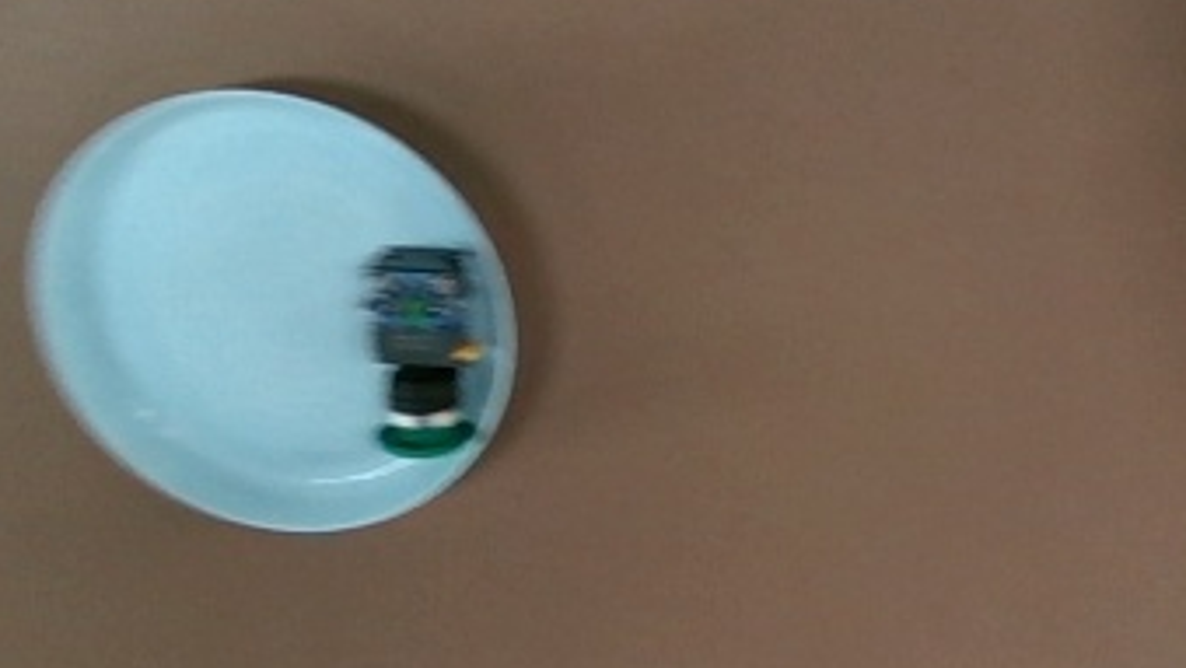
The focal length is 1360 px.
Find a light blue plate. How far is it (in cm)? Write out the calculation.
Position in the image: (204, 236)
Edges: (33, 311), (512, 311)
Size in the image = 512 - 33 = 479 px
Actual size: about 18.8 cm
Distance = focal length * actual size / size in the image = 1360 * 18.8 / 479 = 53.4 cm
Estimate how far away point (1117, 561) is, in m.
0.581
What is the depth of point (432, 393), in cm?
53.0
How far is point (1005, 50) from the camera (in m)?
0.501
